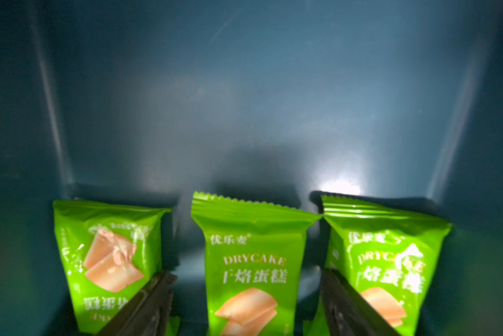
does the gripper's pointing line pass within 0.04 meters of the drawer near (253, 97)
Yes or no?
=> No.
Given the gripper's current pointing direction, how far ahead of the fingertips is the drawer near (253, 97)? A rough figure will do.
=> 0.03 meters.
